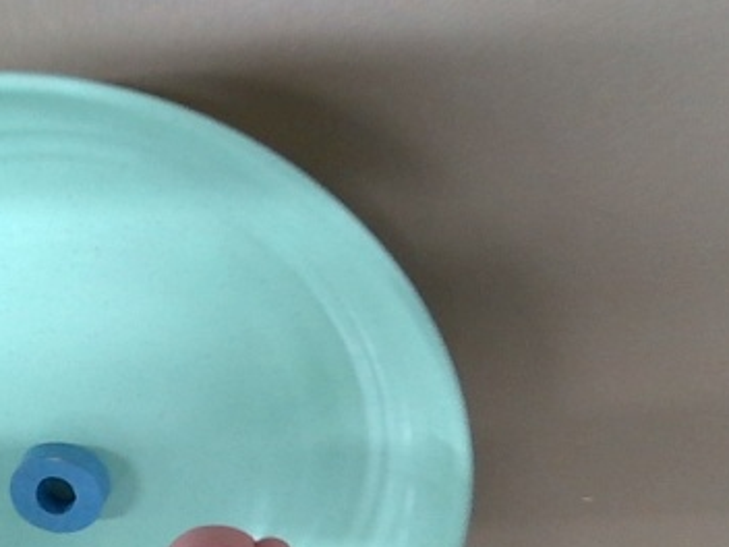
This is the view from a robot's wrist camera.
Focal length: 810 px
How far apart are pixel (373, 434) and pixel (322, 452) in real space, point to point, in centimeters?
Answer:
Just about 1.5 centimeters.
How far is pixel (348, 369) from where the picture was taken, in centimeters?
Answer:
The camera is 19.7 centimeters from pixel (348, 369).
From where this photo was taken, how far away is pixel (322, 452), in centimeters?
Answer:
It's roughly 20.5 centimeters from the lens.
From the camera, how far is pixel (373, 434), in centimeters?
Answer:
Looks like 20.0 centimeters.
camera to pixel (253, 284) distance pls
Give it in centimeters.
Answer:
It's about 19.0 centimeters away.
